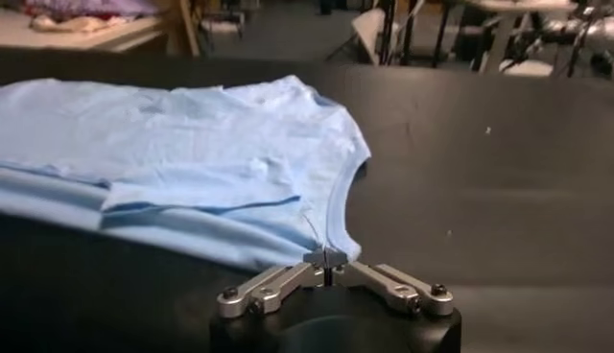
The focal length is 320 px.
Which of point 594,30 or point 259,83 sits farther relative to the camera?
point 594,30

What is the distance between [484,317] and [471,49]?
3.985 metres

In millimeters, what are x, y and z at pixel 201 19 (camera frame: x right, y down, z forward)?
(-1499, -2267, 4381)

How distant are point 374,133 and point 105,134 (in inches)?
13.63

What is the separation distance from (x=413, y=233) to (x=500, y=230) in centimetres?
8.1

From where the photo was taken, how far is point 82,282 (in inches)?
9.62

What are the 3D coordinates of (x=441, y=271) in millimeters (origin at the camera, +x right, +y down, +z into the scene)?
(105, 71, 250)

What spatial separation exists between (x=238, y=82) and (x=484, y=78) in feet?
1.478

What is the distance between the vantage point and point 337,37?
160.08 inches

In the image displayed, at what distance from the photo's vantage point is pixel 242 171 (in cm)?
32.2

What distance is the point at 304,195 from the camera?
0.978 ft

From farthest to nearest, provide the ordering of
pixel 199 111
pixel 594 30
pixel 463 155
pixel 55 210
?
1. pixel 594 30
2. pixel 199 111
3. pixel 463 155
4. pixel 55 210

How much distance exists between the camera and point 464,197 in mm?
319

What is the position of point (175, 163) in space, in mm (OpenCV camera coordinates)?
(-143, -20, 335)

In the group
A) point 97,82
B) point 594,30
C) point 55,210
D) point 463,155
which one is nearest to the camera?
point 55,210

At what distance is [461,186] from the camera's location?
332 millimetres

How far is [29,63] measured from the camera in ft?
2.137

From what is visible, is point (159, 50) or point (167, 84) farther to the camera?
point (159, 50)

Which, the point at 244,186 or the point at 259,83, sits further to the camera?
the point at 259,83

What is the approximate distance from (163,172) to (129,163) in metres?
0.059

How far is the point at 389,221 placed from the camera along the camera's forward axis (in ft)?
0.965

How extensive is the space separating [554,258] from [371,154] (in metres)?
0.200

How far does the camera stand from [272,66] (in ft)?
2.055
